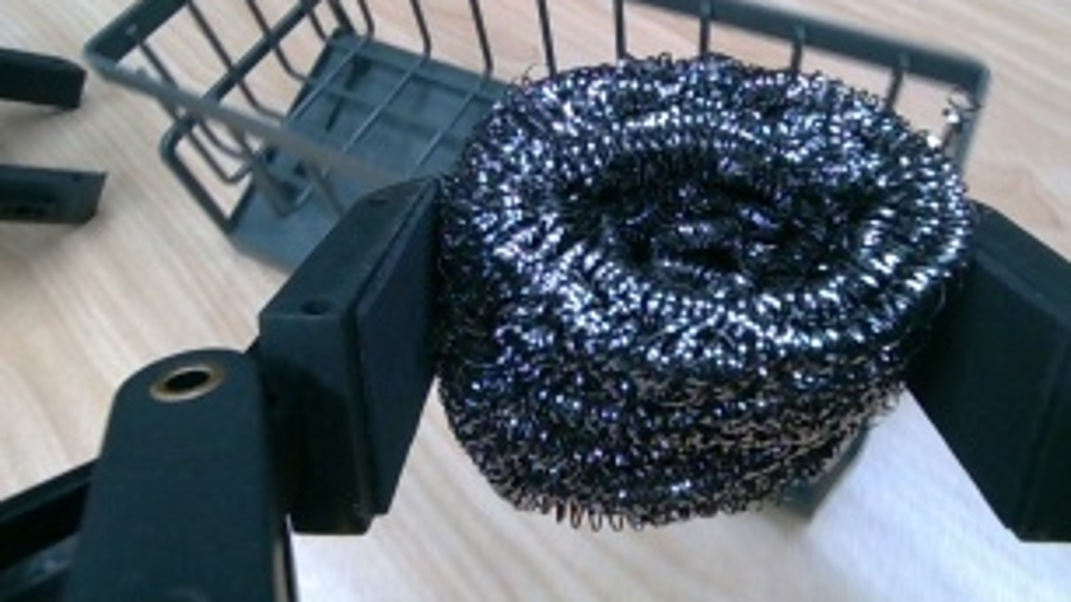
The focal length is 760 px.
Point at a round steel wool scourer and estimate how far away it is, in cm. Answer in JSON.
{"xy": [708, 218], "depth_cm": 9.1}
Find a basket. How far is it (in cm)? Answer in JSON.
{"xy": [327, 47], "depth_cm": 29.9}
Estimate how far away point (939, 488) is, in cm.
22.5
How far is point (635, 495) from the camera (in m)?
0.084
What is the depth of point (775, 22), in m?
0.205
